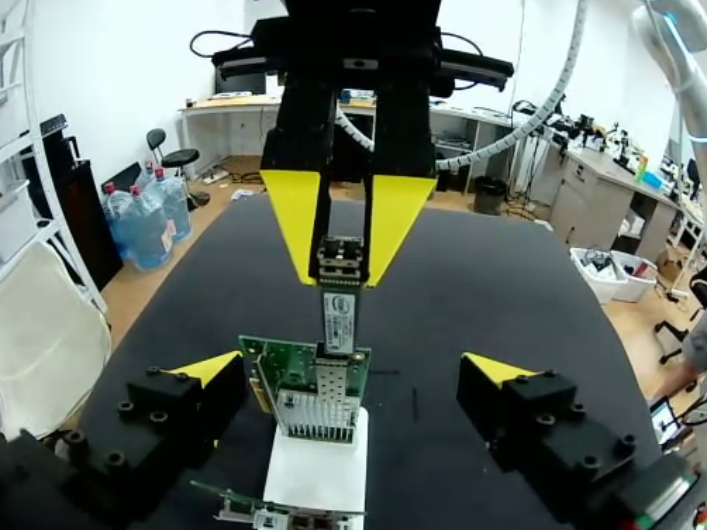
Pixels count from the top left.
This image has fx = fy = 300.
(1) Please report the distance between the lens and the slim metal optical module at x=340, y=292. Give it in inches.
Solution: 4.4
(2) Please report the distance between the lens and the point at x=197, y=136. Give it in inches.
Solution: 96.9
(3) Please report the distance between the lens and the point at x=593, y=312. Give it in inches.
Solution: 13.9
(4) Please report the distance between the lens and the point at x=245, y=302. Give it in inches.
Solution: 13.9
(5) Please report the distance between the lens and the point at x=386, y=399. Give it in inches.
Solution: 10.4
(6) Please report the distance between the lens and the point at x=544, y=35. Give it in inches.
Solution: 66.4
